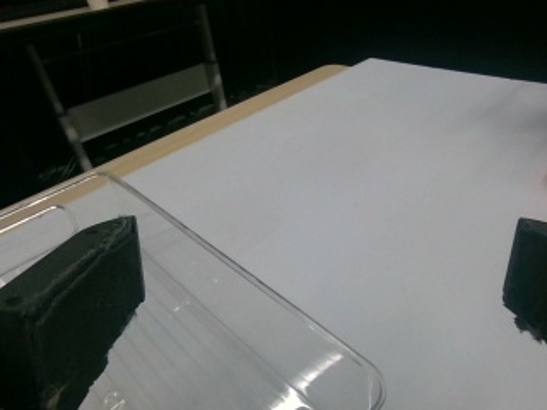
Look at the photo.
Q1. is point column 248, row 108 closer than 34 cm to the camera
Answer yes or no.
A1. No.

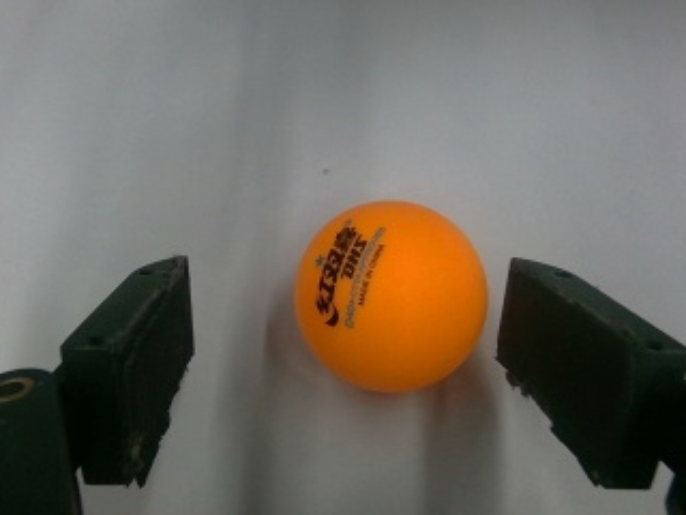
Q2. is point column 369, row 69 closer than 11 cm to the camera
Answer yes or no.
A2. No.

